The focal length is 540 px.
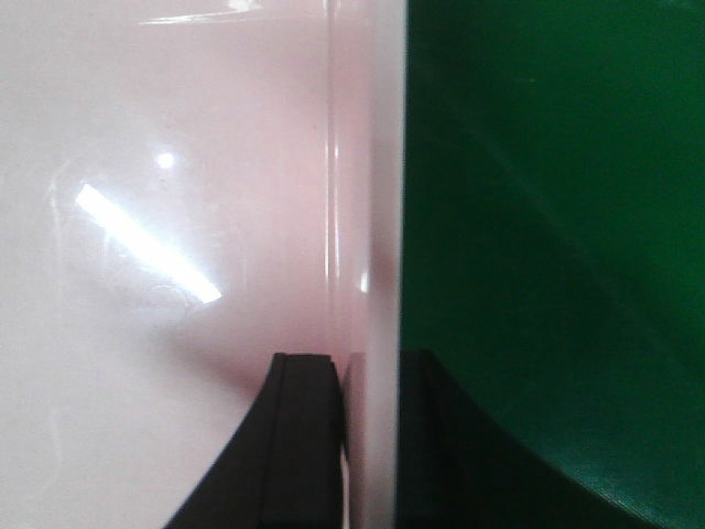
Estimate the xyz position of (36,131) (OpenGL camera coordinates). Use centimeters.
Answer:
(-9.8, 3.6, -17.1)

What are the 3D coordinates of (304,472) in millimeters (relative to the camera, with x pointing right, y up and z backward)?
(-6, -31, -75)

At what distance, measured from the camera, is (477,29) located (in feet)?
0.57

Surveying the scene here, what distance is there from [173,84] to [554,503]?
155 mm

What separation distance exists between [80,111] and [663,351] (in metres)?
0.20

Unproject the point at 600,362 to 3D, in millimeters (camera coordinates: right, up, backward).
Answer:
(85, -39, -185)

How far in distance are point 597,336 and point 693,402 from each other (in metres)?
0.04

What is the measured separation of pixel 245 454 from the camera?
0.259 feet

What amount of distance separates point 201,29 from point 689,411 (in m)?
0.20

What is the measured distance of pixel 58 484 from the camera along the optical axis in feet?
0.59

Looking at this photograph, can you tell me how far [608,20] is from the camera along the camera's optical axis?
177 millimetres

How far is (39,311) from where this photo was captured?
0.578ft

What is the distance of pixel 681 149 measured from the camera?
7.09 inches

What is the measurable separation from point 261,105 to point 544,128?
0.09 meters

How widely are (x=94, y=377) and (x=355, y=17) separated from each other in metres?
0.14

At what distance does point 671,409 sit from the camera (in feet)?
0.61

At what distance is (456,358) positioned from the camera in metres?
0.18

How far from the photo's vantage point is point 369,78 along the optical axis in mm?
172
